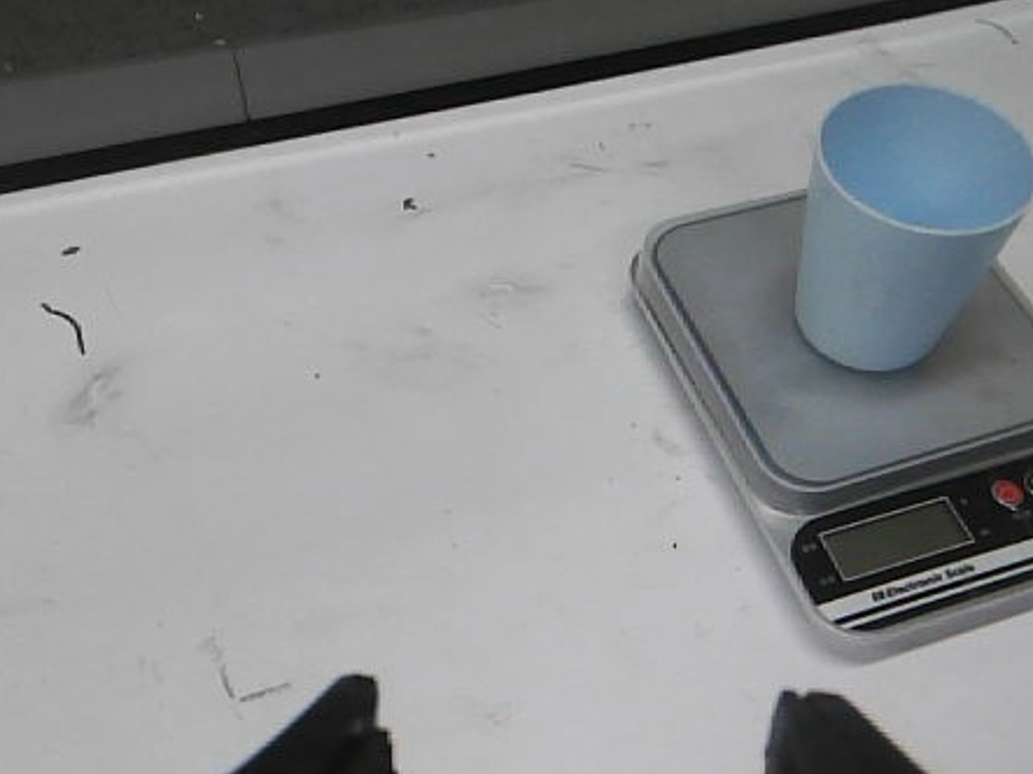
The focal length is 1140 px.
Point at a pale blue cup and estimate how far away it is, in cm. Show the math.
Location: (924, 178)
Edges: (880, 368), (944, 89)
Span in pixels = √((944 - 880)² + (368 - 89)²) = 286 px
True span ≈ 10.0 cm
Depth = focal length · true span / span in pixels = 1140 · 10.0 / 286 = 39.9 cm
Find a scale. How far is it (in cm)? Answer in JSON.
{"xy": [936, 495], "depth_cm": 42.9}
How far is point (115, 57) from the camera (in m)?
0.490
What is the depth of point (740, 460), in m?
0.427
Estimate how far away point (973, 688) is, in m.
0.410
